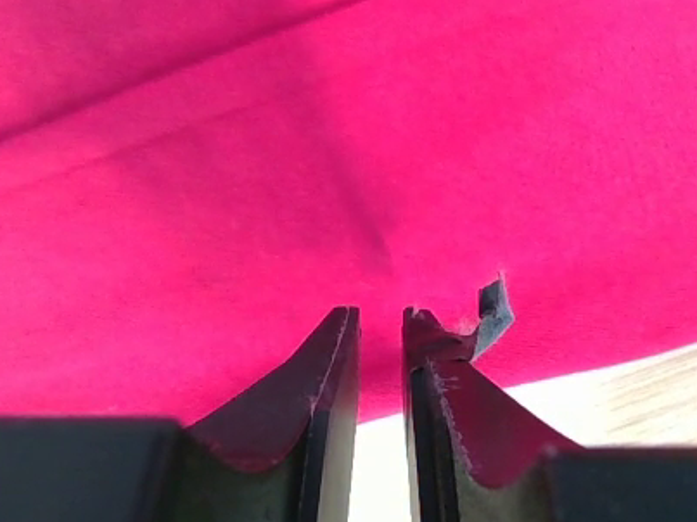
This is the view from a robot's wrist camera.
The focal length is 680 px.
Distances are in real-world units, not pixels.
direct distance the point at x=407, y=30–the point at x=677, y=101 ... 6 cm
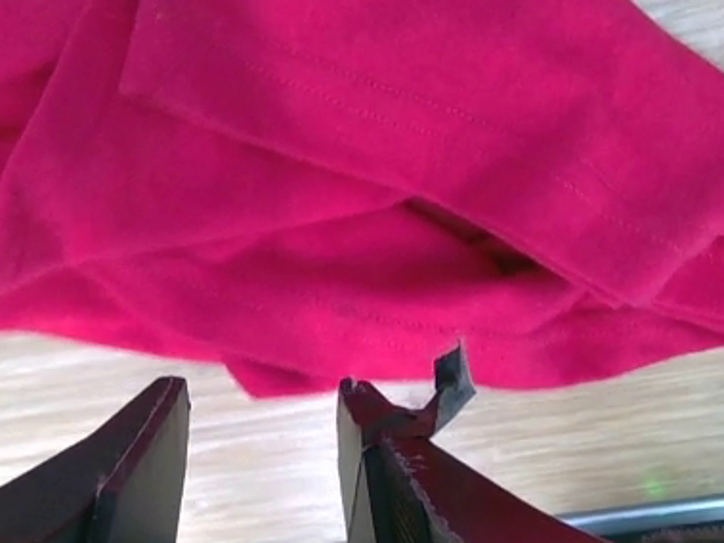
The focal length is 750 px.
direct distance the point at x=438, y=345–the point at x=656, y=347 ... 7 cm
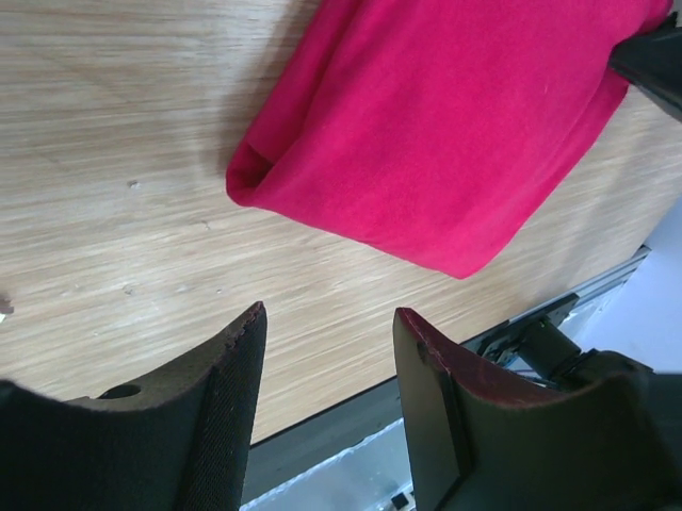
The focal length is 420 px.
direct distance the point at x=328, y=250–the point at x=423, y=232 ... 6 cm
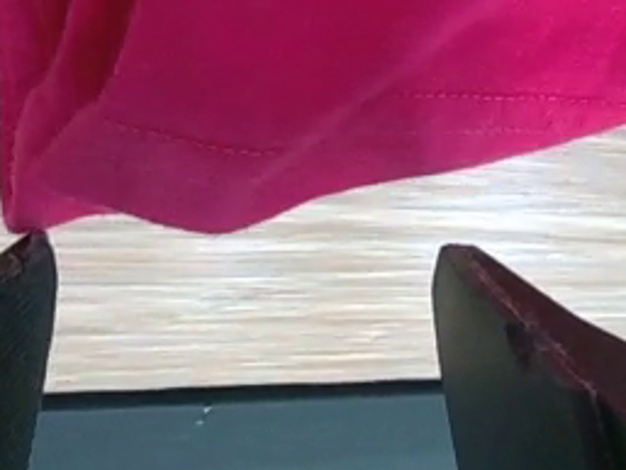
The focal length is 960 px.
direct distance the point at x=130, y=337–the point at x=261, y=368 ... 4 cm
